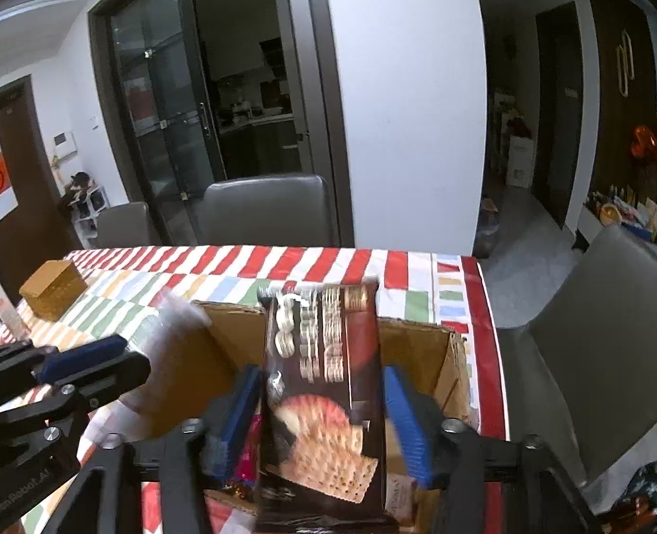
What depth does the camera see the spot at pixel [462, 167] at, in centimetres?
109.7 cm.

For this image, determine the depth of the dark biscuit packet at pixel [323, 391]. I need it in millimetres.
105 mm.

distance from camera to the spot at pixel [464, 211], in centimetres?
120.9 cm.

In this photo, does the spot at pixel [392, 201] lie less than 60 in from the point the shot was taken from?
Yep.

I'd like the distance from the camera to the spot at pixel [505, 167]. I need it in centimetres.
277.1 cm.

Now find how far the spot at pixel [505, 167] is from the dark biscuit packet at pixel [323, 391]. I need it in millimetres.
3569 mm.

